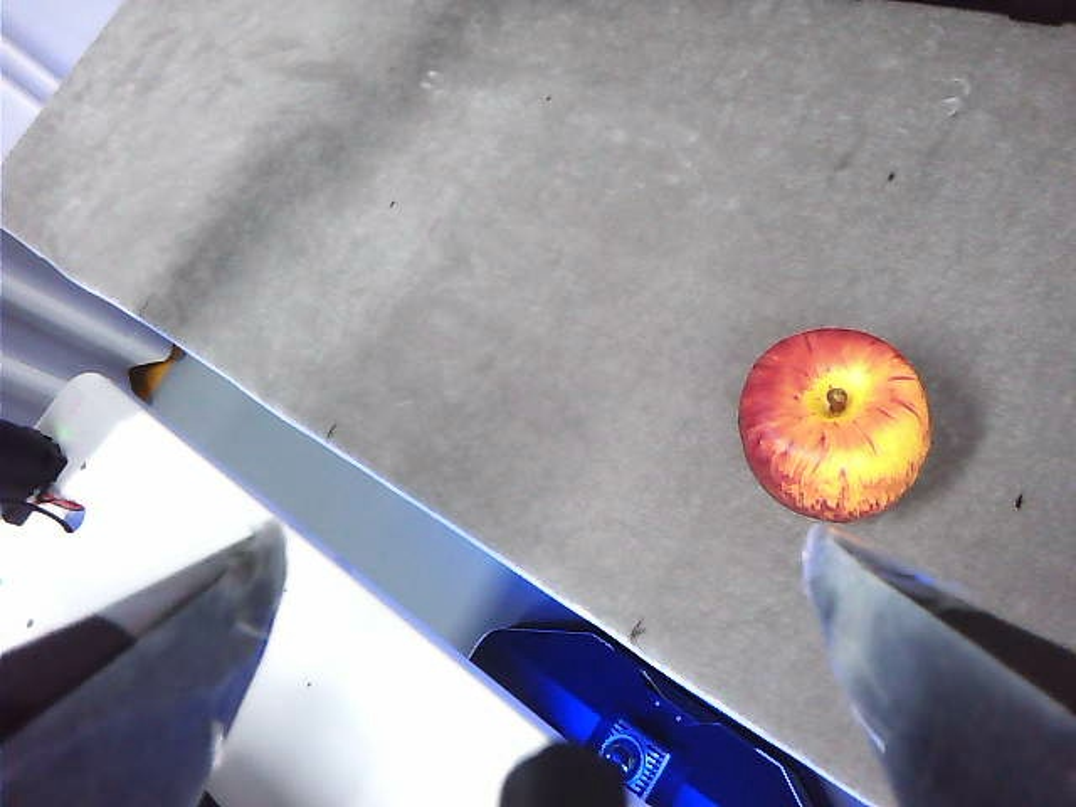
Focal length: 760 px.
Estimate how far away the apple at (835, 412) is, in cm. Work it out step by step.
Physical span ≈ 7.3 cm
Edges: (835, 328), (835, 522)
Span in the image = 522 - 328 = 194 px
Distance from the camera = focal length · physical span / span in the image = 760 · 7.3 / 194 = 28.6 cm
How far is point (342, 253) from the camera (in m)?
0.502
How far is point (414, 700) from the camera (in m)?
0.361
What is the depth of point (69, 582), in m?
0.478
